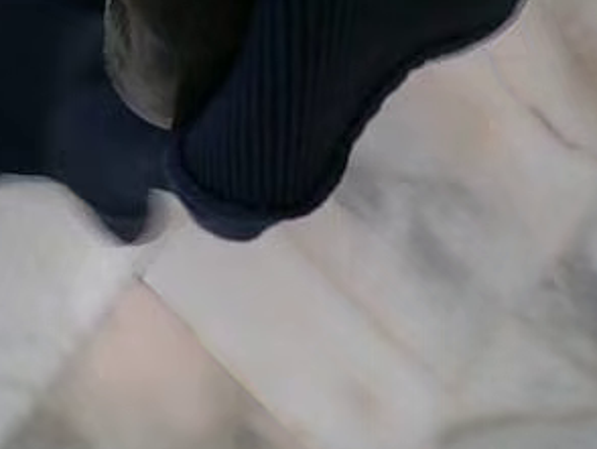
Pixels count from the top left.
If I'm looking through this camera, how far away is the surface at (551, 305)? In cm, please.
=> Its depth is about 69.8 centimeters.
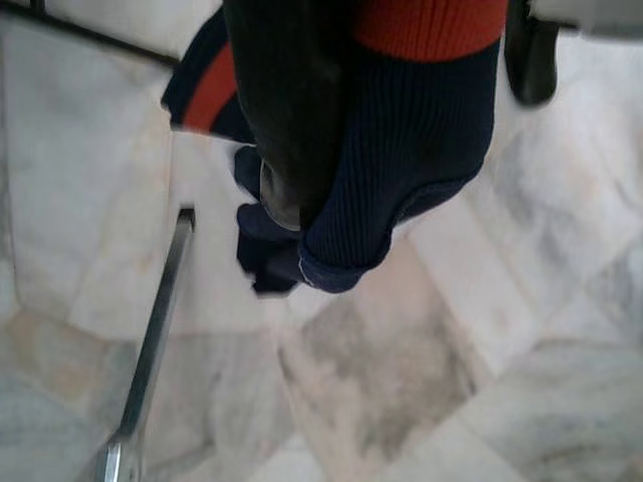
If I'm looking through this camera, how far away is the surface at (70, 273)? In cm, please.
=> Its depth is about 62.1 centimeters.
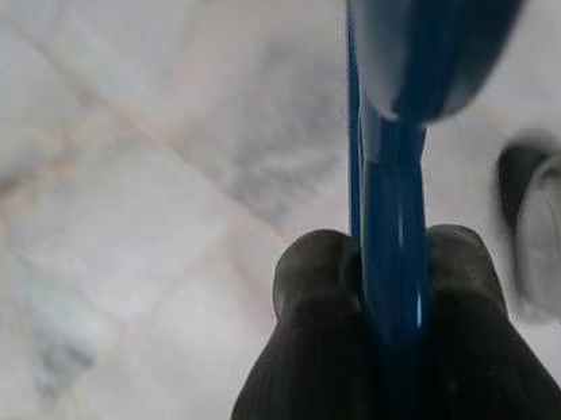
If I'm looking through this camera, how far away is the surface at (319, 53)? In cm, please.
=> Its depth is about 57.7 centimeters.
